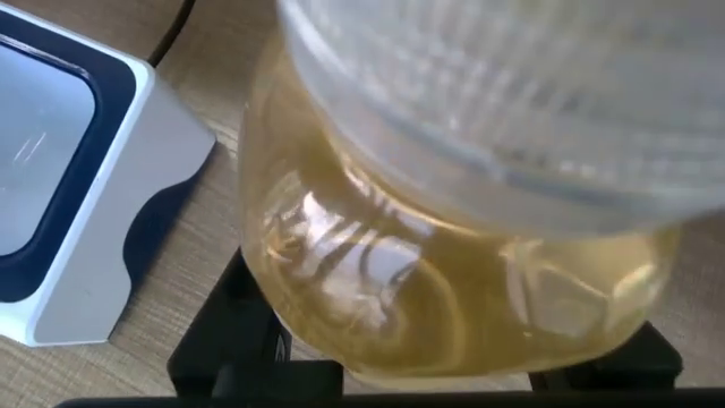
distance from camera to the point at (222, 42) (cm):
20.8
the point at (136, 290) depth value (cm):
17.2
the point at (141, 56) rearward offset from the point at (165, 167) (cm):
4.1
